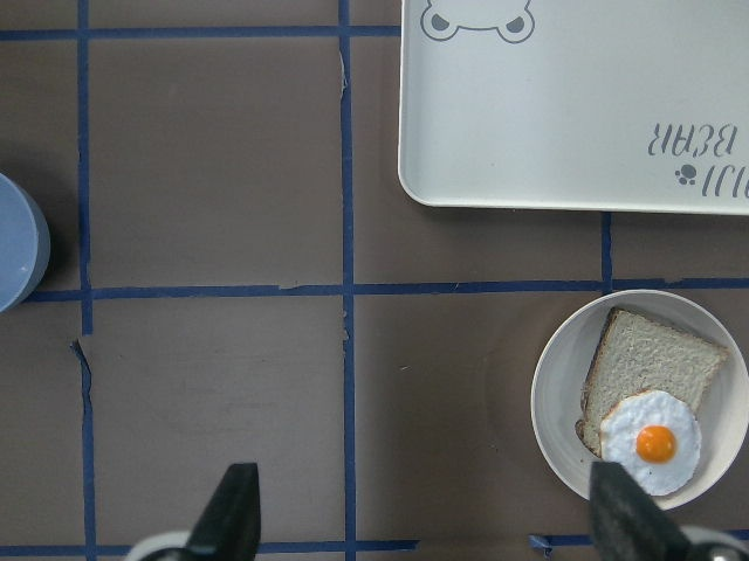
my fingertips and the plate at <565, 359>, less than 200 mm apart?
(A) Yes
(B) No
B
Distance the end effector must still advance to draw level with the bread?
(A) 319 mm
(B) 154 mm
(C) 74 mm
A
do i go right to grab the bread?
(A) Yes
(B) No
A
